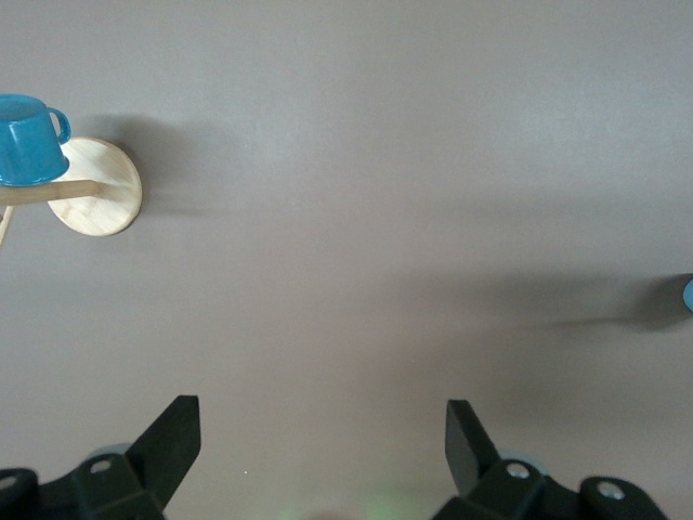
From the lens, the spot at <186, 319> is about 606 mm away.
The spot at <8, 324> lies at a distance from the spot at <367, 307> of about 535 mm.
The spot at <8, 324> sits 619 mm from the camera.
